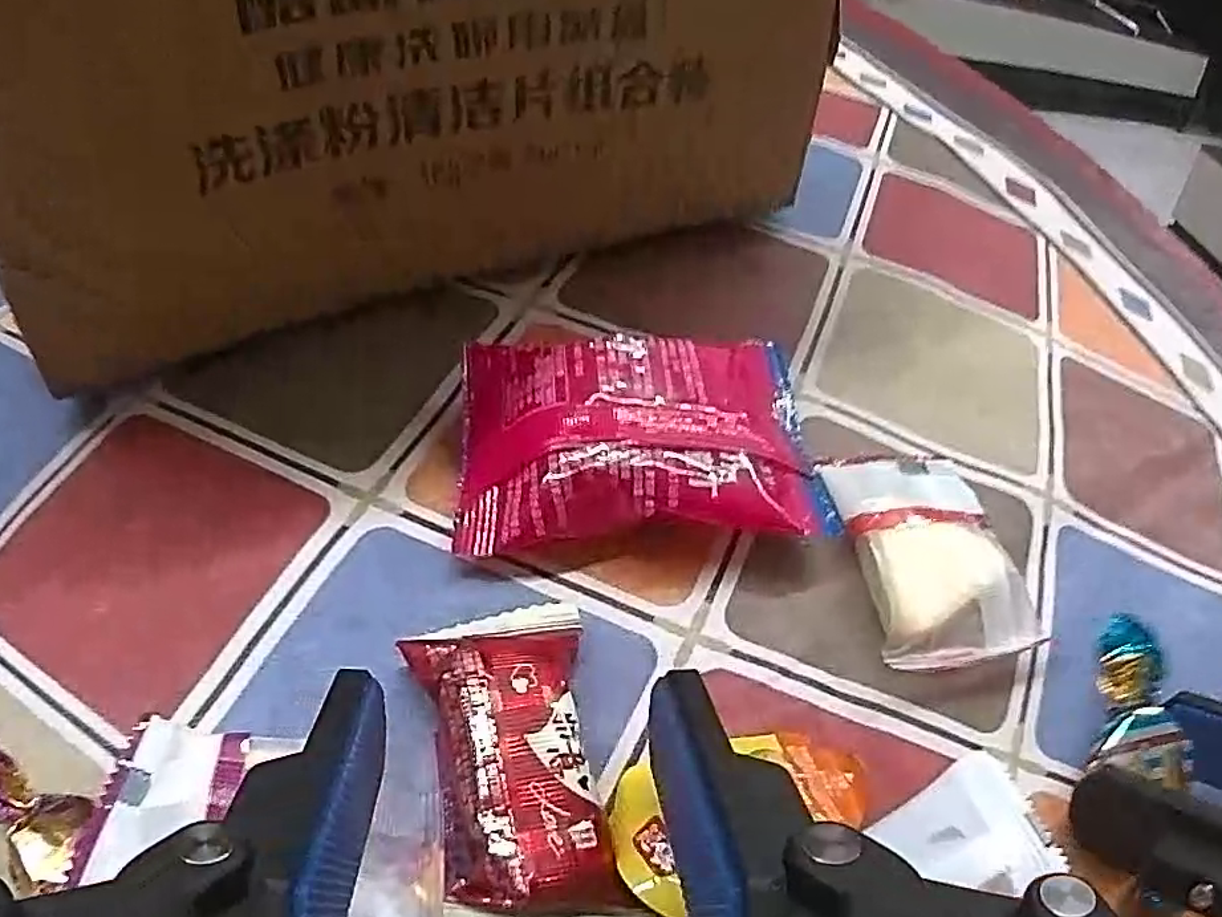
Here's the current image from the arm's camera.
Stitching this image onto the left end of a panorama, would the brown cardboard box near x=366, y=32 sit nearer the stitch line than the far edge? no
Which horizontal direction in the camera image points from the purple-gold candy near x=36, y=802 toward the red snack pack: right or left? right
